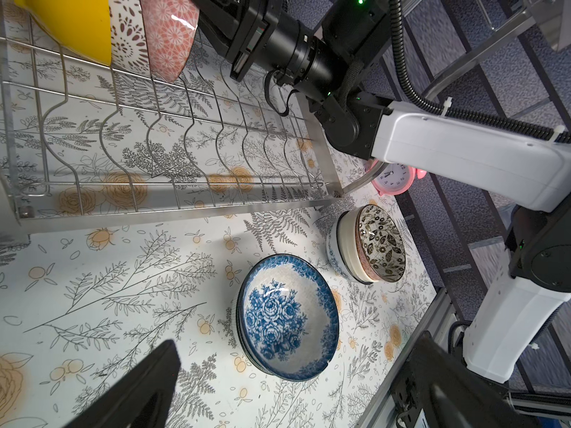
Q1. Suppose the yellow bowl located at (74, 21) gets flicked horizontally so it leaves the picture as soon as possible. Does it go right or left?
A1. Left

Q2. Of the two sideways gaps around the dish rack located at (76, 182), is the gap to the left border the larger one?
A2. No

